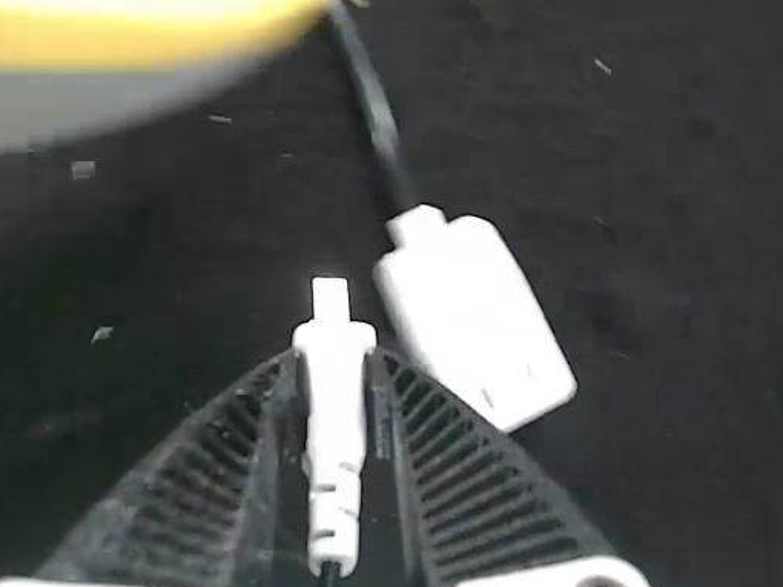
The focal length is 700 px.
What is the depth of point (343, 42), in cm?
18.3
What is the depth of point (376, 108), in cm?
18.2
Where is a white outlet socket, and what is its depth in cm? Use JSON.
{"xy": [473, 318], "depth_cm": 16.0}
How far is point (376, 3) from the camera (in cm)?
18.5
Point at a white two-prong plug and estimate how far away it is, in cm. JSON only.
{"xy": [330, 437], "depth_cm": 11.6}
